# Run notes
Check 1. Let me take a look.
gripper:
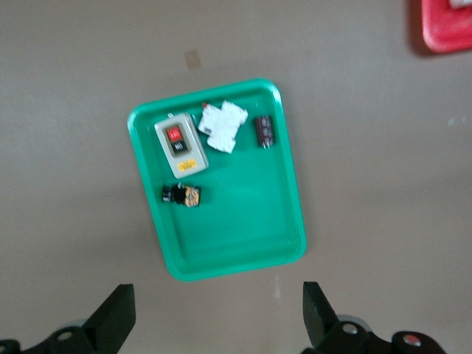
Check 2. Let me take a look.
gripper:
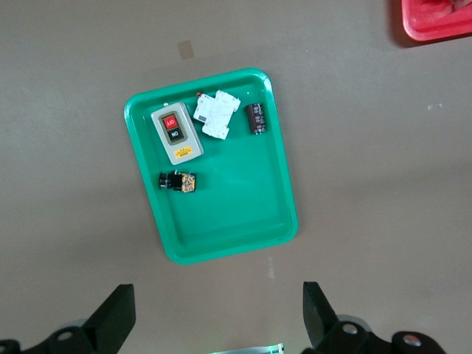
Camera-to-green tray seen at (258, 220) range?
0.575 meters, roughly.
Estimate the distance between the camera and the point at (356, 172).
Roughly 0.559 meters.
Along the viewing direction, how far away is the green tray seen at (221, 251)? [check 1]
Maybe 0.554 meters.
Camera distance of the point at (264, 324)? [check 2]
Close to 0.633 meters.
